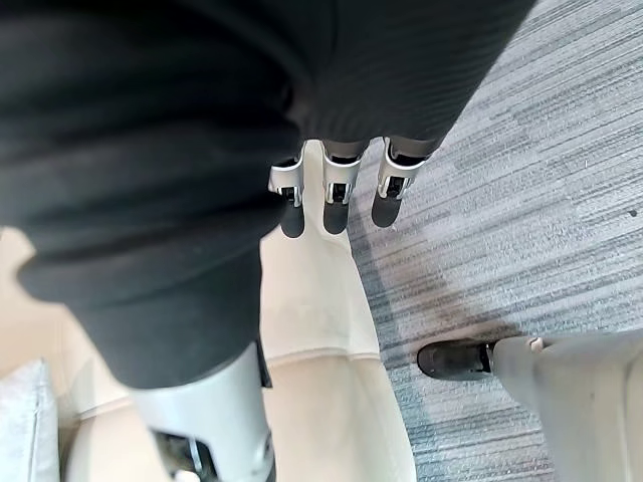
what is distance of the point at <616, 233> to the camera 484 mm
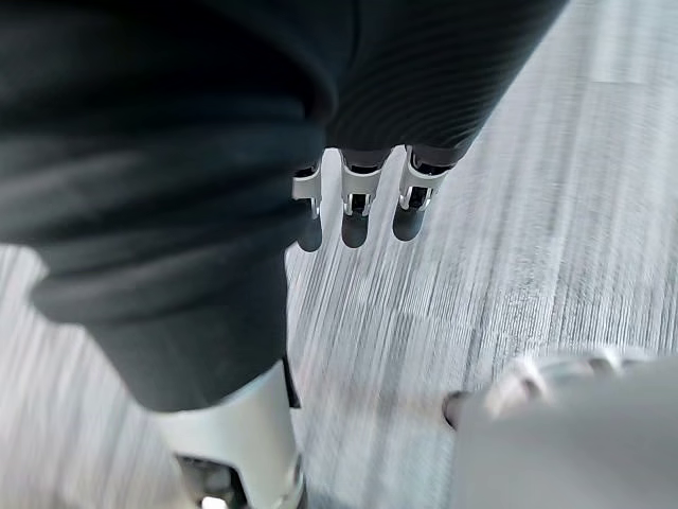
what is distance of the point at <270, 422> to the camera 68 mm
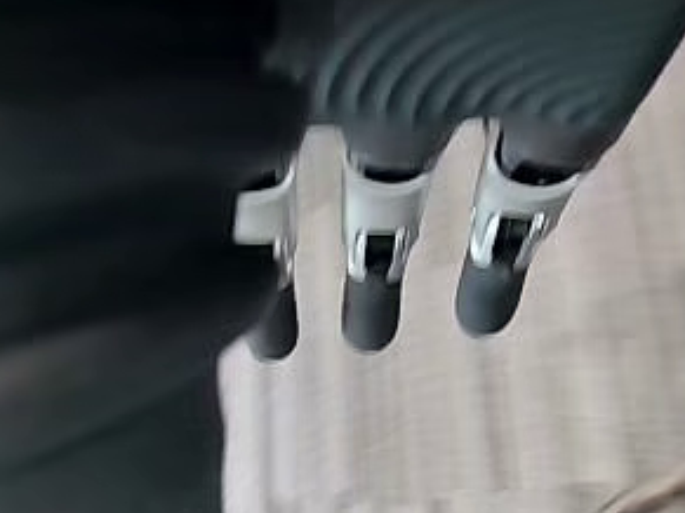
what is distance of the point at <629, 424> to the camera 586 mm
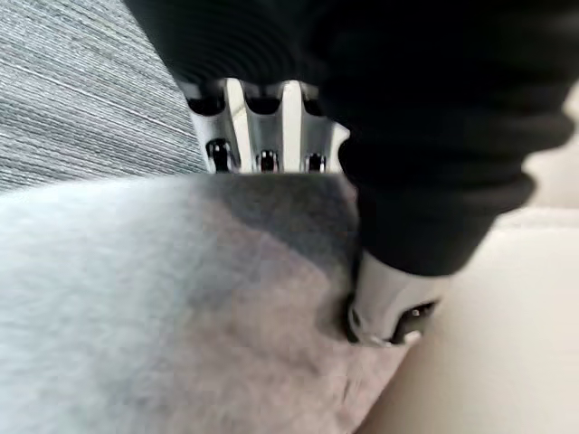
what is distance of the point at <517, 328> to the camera 106 mm
